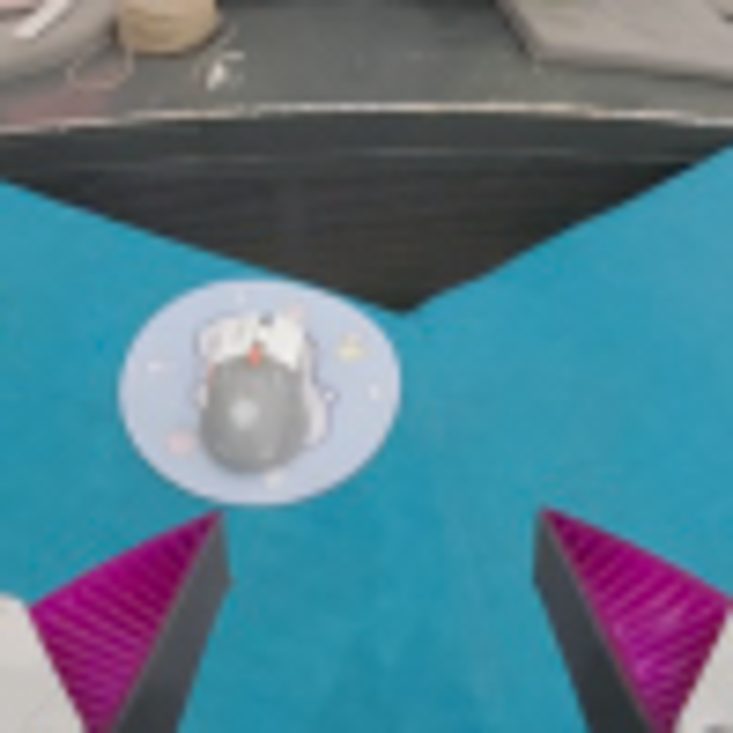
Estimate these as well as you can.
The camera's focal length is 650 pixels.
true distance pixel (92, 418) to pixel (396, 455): 213 mm.
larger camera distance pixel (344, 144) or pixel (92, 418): Pixel (344, 144).
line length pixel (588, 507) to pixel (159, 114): 617 mm.
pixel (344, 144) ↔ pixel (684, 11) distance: 720 mm.
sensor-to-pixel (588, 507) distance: 403 mm.
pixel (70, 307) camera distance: 494 mm.
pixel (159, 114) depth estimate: 690 mm.
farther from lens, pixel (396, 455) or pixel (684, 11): Pixel (684, 11).
